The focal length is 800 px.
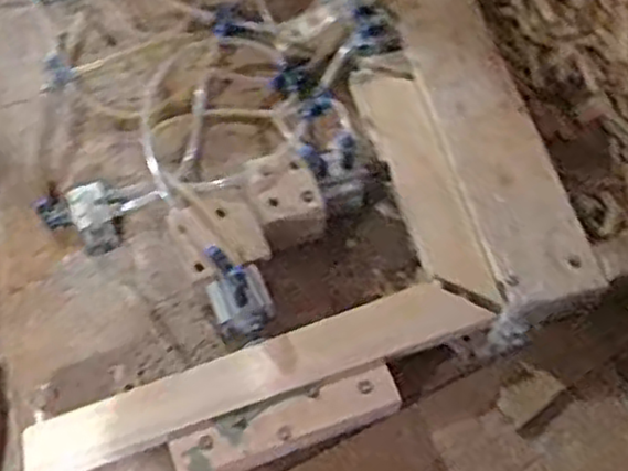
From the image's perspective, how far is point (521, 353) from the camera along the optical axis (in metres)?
0.781

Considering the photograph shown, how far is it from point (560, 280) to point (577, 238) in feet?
0.165

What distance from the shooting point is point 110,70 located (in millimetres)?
966

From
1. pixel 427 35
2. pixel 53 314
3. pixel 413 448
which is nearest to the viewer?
pixel 413 448

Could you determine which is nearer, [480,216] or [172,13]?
[480,216]

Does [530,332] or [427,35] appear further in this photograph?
[427,35]

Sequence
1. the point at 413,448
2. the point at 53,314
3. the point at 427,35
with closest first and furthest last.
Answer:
the point at 413,448 → the point at 53,314 → the point at 427,35

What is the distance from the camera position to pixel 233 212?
2.606 ft

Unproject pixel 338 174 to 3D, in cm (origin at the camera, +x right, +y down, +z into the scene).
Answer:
(2.4, -6.3, 82.5)

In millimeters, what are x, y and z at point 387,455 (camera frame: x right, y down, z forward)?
(67, 200, 742)

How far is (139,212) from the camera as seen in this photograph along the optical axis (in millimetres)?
871

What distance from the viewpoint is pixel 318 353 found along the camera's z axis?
75.7 cm

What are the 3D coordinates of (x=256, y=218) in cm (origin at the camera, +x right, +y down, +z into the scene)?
(-5.7, -1.7, 79.3)

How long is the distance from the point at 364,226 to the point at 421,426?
22.0 cm

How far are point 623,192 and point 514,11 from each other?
24.5 centimetres

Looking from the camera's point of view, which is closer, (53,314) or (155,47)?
(53,314)

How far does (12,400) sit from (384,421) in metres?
0.360

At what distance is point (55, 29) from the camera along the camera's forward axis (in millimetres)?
972

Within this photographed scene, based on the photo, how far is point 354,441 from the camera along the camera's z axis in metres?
0.748

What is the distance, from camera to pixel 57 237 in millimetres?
851

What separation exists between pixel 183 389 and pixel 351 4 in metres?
0.468

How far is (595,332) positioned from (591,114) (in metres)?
0.271

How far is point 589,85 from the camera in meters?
0.939
